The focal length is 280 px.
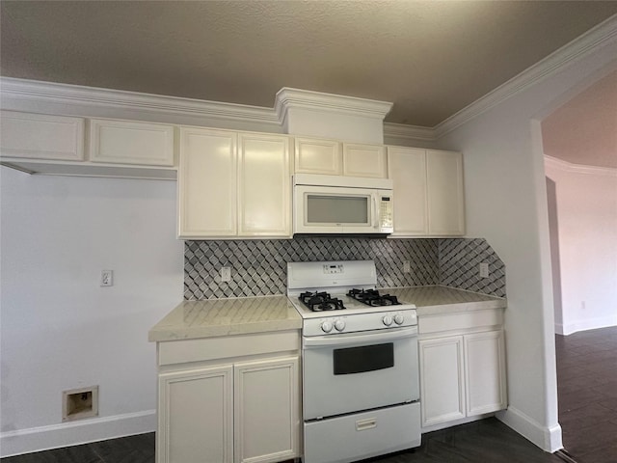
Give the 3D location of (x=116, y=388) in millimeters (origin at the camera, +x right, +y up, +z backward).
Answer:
(-1420, -1157, -2066)

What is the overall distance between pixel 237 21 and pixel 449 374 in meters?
2.59

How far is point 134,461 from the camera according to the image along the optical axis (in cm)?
182

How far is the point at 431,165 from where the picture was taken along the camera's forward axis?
8.06ft

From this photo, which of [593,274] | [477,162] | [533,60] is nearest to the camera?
[533,60]

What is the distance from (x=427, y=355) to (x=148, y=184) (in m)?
2.43

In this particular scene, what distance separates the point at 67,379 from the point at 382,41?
10.0ft

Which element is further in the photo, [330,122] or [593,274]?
[593,274]

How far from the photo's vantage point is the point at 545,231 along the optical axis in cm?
192

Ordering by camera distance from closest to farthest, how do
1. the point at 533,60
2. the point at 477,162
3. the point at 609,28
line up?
the point at 609,28, the point at 533,60, the point at 477,162

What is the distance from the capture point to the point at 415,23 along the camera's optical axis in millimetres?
1460

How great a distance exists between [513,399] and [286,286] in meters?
1.89

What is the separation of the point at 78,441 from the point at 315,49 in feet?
10.0

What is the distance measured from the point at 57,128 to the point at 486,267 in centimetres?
320

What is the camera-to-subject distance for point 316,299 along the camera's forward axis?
1.94 meters

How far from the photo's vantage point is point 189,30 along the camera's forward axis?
1501 millimetres

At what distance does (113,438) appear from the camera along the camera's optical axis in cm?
202

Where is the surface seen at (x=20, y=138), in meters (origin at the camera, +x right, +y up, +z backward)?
(-1.71, 0.55, -1.66)

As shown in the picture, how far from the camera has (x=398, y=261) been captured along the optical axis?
2691 mm

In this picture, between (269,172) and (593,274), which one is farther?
(593,274)

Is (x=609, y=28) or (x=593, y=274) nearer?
(x=609, y=28)

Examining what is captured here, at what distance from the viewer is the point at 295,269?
230cm

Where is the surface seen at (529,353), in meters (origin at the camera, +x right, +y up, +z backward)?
(1.55, -0.86, -1.96)
